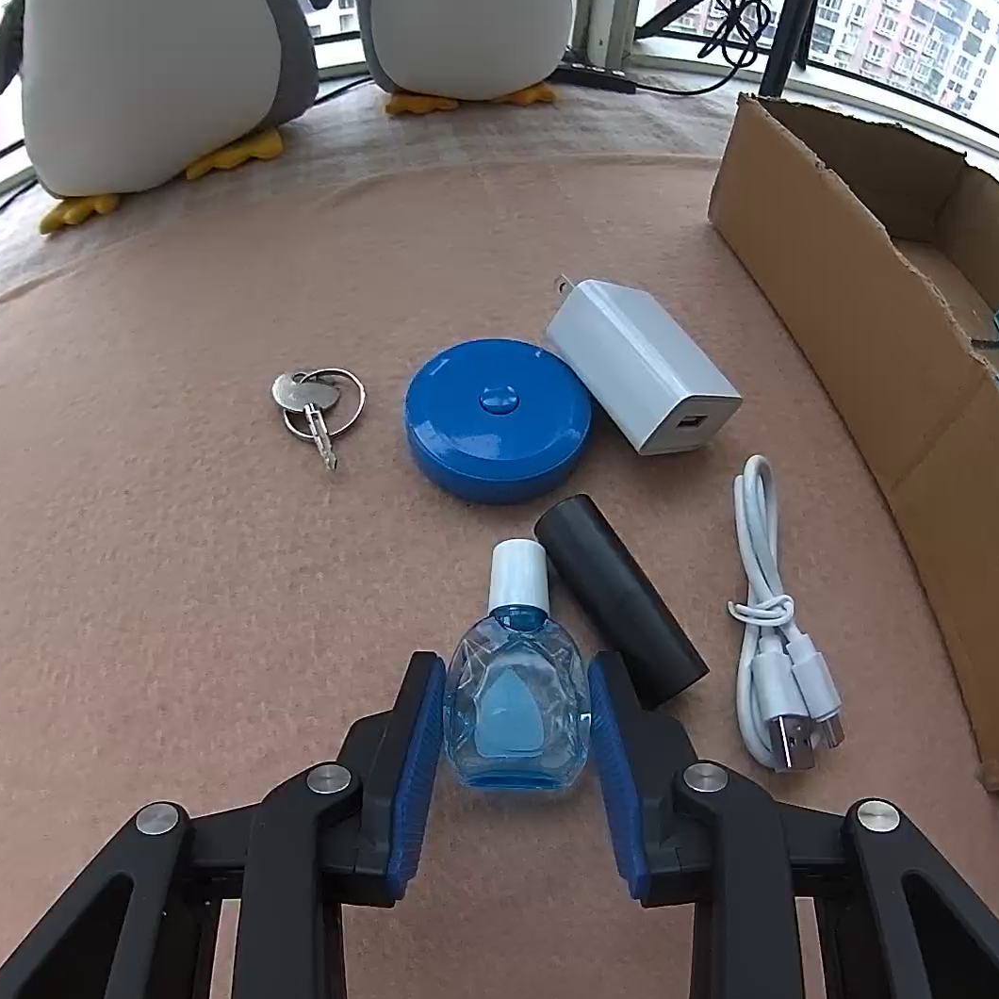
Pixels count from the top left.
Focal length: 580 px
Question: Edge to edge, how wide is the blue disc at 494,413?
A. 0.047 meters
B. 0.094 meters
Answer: A

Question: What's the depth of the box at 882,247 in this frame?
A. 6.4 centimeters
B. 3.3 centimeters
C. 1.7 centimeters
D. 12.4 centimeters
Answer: D

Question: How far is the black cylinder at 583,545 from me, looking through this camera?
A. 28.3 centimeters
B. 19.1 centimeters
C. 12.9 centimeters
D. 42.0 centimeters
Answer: C

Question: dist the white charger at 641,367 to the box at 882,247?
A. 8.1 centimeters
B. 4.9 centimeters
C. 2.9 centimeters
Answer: A

